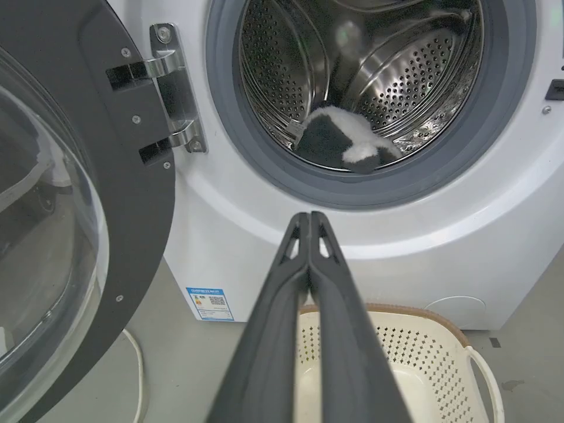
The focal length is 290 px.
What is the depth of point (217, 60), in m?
0.315
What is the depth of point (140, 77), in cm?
28.4
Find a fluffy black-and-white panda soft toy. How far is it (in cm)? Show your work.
Pixel: (340, 144)
Edge pixels: (305, 128), (397, 159)
Size in pixels = √((397 - 305)² + (159 - 128)²) = 97 px
Physical size ≈ 17.2 cm
Depth = focal length · physical size / size in pixels = 290 · 17.2 / 97 = 51.4 cm
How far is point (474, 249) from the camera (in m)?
0.433
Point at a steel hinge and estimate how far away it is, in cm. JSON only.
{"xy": [165, 71], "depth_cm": 30.1}
